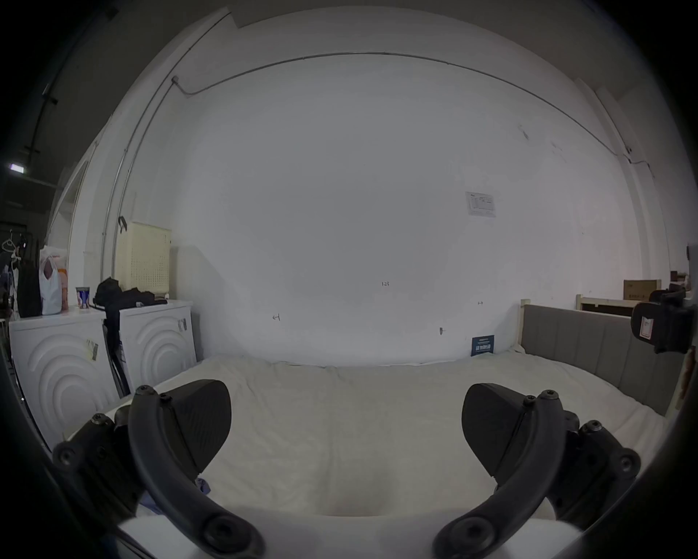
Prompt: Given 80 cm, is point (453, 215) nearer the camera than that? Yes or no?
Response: no

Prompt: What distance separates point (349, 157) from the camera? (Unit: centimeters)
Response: 116.4 cm

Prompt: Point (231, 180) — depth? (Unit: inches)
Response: 47.5 in

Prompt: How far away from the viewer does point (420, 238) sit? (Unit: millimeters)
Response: 1149 mm

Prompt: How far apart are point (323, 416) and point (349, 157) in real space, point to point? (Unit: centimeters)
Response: 136.4 cm

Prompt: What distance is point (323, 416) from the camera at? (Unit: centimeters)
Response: 60.8 cm

